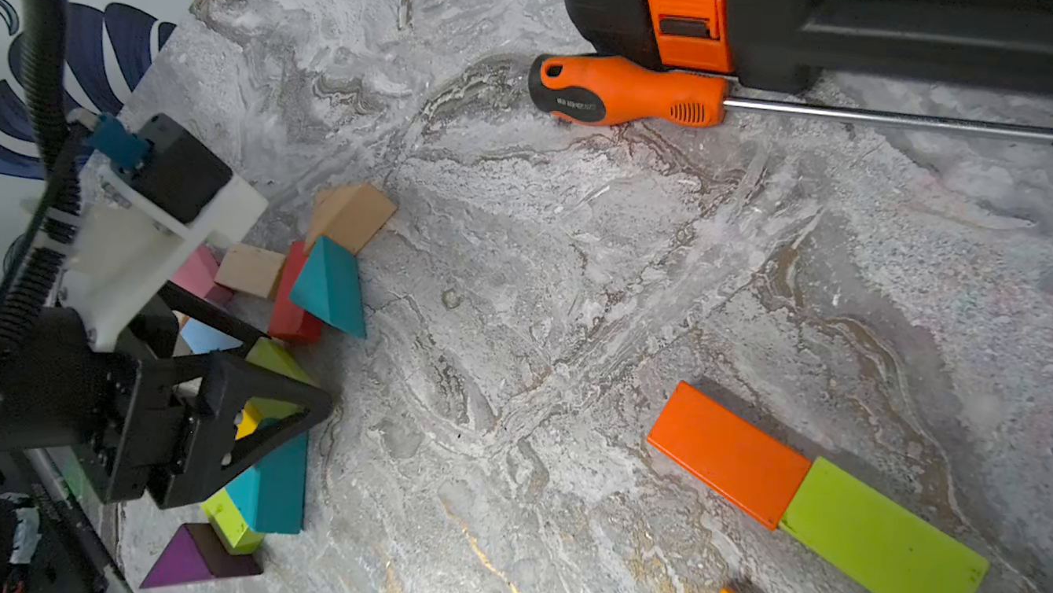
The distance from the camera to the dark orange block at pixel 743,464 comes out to 21.0 centimeters.
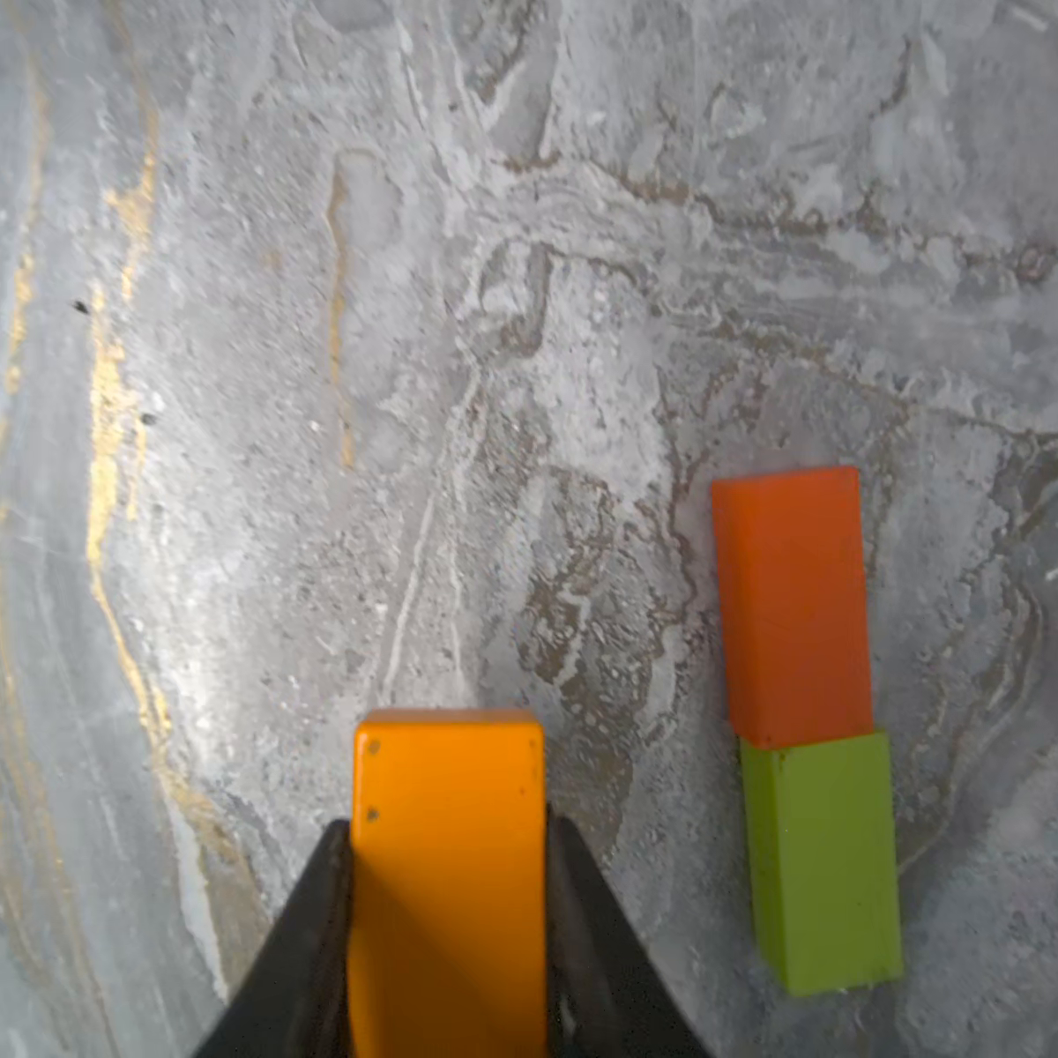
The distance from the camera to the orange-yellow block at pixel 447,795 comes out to 8.3 centimeters.
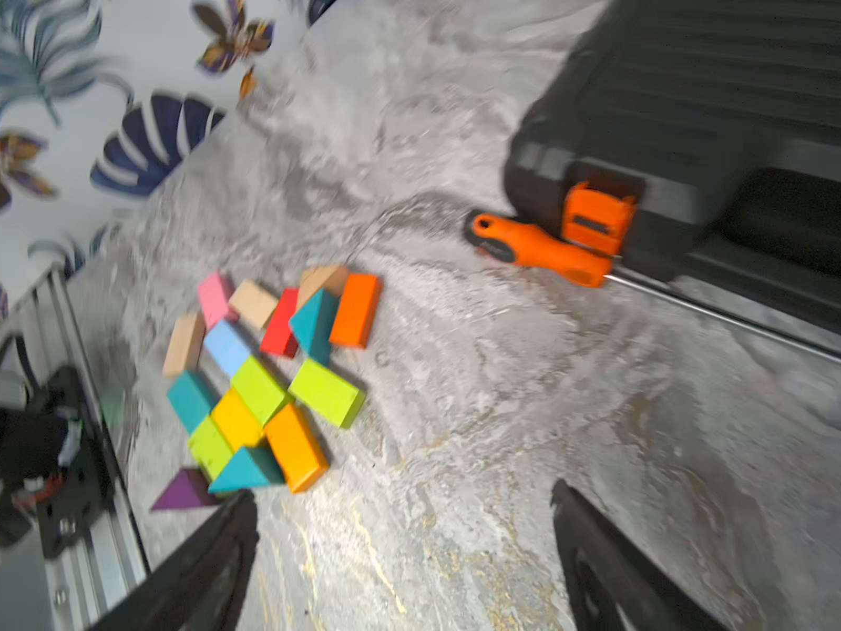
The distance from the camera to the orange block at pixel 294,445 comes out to 27.2 centimeters.
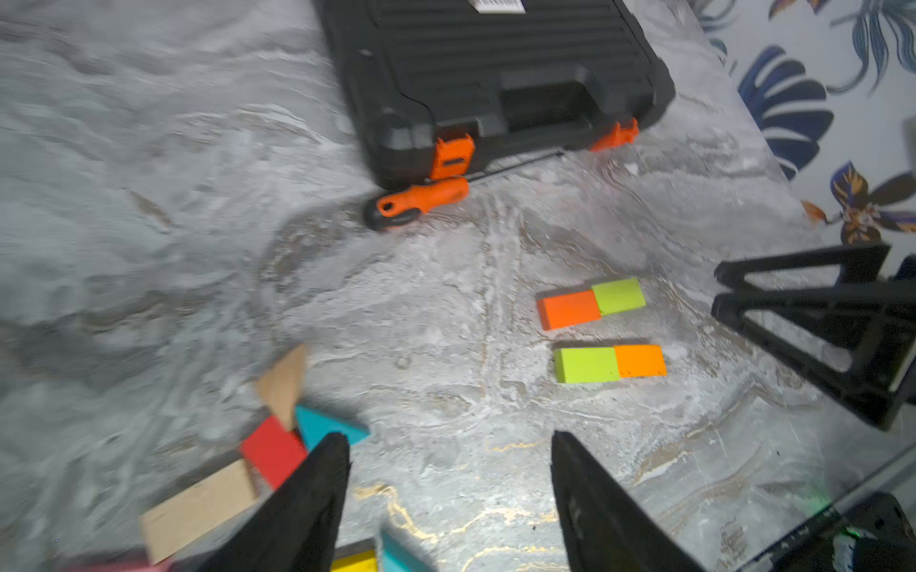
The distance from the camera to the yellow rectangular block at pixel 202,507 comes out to 20.9 centimeters.
